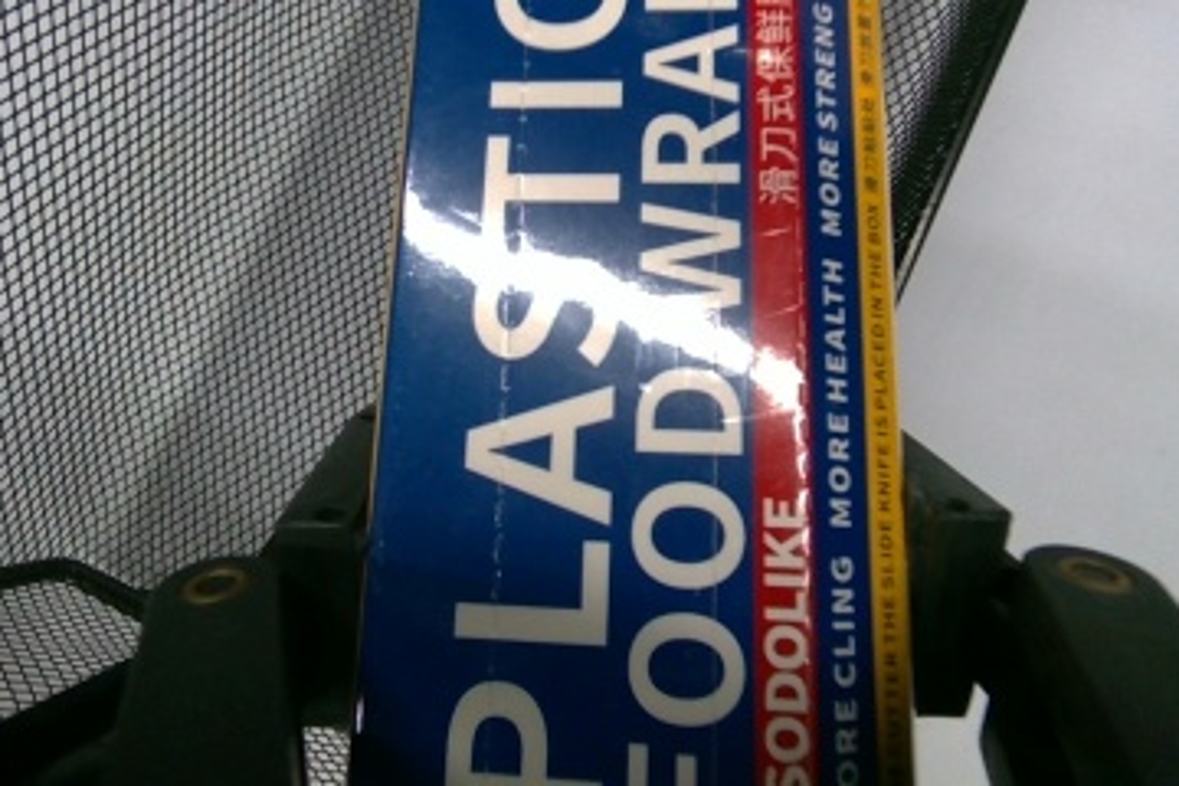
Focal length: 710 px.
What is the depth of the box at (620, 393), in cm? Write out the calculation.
True span: about 5.0 cm
Edge pixels: (384, 393), (892, 393)
Span in the image = 892 - 384 = 508 px
Distance = focal length * true span / span in the image = 710 * 5.0 / 508 = 7.0 cm
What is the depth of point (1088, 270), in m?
0.190
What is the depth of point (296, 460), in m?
0.215
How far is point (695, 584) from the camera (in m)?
0.066
